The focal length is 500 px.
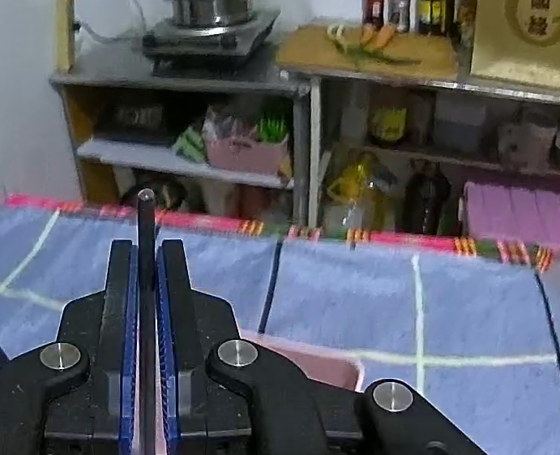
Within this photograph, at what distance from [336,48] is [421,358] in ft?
2.957

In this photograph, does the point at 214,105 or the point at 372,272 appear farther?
the point at 214,105

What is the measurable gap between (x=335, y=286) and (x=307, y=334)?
7.3 centimetres

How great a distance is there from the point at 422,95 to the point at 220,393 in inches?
57.28

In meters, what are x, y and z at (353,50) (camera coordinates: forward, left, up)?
(1.150, -0.192, 0.412)

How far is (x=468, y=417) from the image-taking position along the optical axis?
0.422 meters

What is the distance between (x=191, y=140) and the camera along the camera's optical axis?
1367 mm

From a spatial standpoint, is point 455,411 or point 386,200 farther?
point 386,200

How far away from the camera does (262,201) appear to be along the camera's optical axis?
1.591m

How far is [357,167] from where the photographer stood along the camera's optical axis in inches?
61.46

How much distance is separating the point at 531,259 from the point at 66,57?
4.133 ft

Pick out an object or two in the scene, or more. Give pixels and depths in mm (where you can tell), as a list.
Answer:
- blue checked cloth [428, 316]: 527 mm
- pink basket [306, 357]

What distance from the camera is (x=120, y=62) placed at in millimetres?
1311

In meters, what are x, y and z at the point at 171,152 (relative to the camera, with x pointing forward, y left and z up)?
(1.419, 0.316, 0.219)

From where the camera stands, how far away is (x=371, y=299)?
551 mm

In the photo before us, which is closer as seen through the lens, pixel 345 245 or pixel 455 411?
pixel 455 411

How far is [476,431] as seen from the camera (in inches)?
16.06

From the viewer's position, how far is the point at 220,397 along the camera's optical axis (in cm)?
7.9
